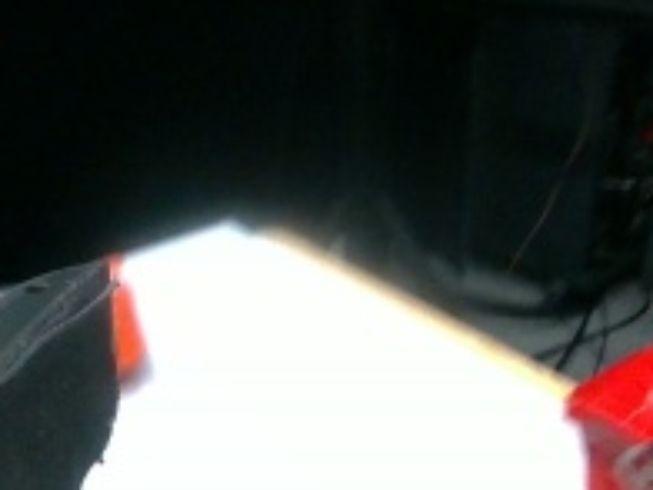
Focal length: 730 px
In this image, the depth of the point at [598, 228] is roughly 1.79 m.
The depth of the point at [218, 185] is 1.61 m.
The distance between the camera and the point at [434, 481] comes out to 0.44 m.
